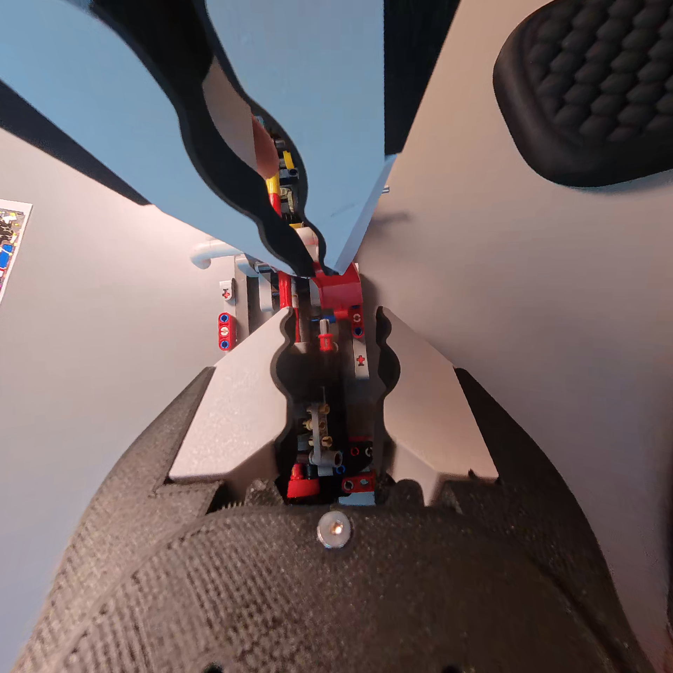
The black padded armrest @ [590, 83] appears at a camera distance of 170 millimeters.
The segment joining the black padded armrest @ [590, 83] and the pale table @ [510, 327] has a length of 154 millimeters.
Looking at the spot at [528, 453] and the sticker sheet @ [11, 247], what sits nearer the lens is the spot at [528, 453].
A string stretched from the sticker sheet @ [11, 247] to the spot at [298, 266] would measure 258 millimeters.
